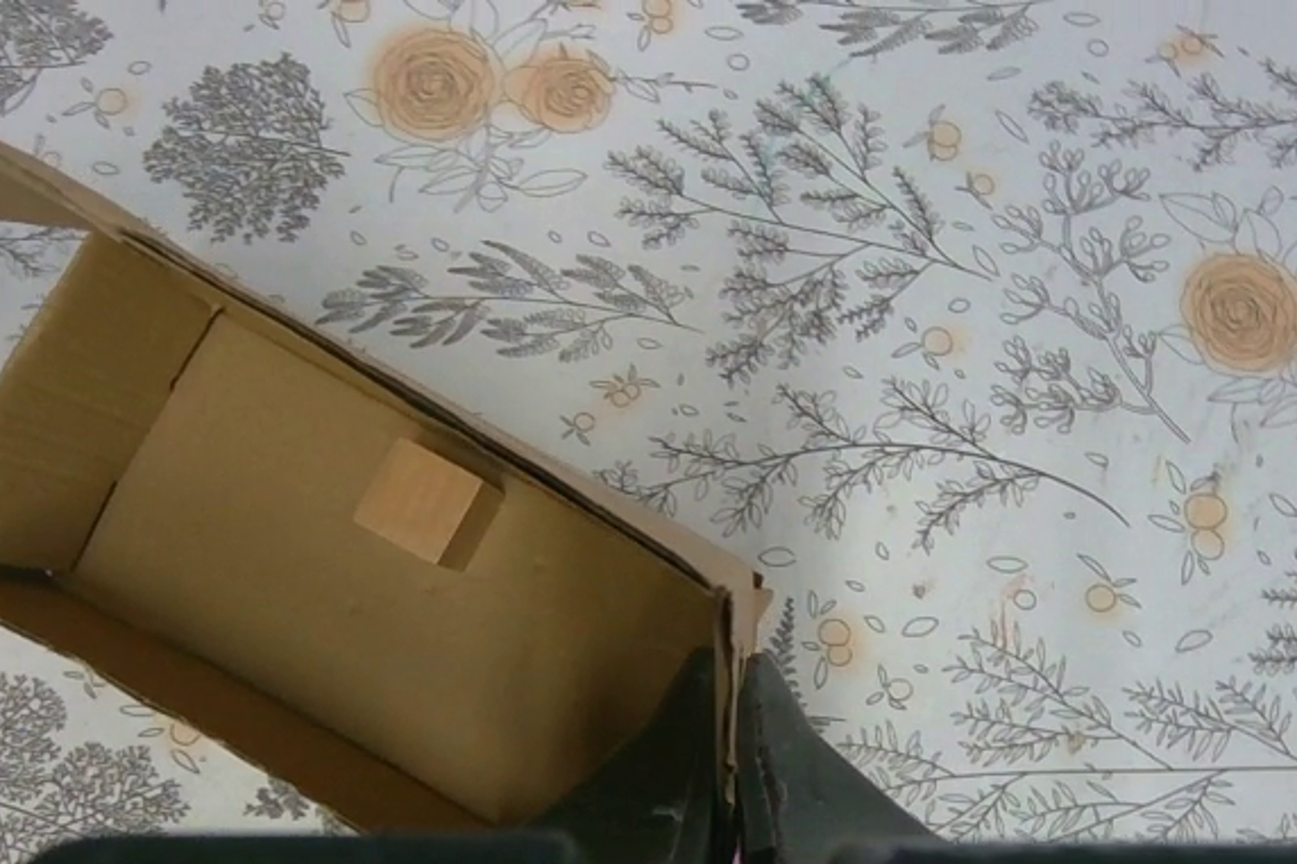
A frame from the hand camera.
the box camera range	0.264 meters.
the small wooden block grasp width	0.029 meters.
